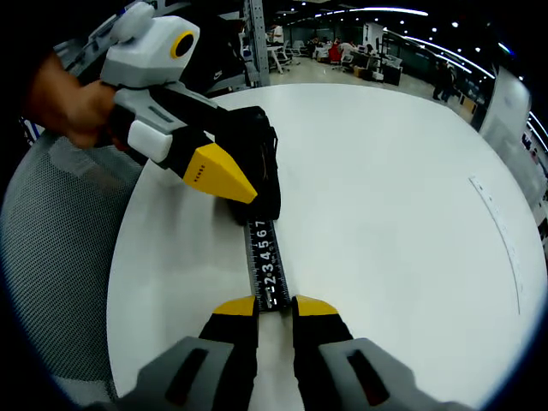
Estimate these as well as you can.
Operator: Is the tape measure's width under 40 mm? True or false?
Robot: True
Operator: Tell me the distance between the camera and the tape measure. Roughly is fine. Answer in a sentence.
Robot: From the lens, the tape measure is about 121 mm away.
